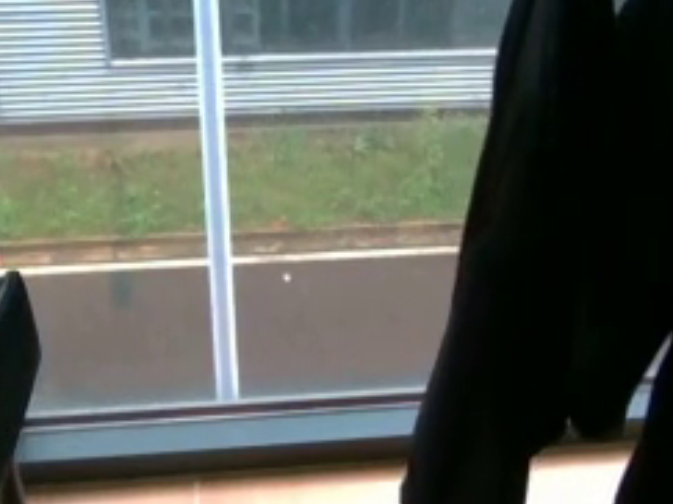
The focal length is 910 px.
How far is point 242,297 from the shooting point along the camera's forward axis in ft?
4.889

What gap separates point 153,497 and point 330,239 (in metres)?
0.574

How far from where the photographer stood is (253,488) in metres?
1.573

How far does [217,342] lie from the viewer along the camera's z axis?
1.526 meters

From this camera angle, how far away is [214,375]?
5.182 feet

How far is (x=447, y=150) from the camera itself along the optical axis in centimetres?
133.2

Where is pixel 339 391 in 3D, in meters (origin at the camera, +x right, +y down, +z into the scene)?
(0.004, 0.265, 1.663)

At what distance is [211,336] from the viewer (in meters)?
1.526

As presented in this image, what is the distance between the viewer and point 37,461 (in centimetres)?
153.9

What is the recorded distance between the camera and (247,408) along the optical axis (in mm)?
1627

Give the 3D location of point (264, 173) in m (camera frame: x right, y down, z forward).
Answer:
(-0.108, -0.114, 1.336)

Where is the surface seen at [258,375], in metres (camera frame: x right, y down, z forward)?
(-0.142, 0.225, 1.605)

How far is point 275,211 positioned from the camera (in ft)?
4.531
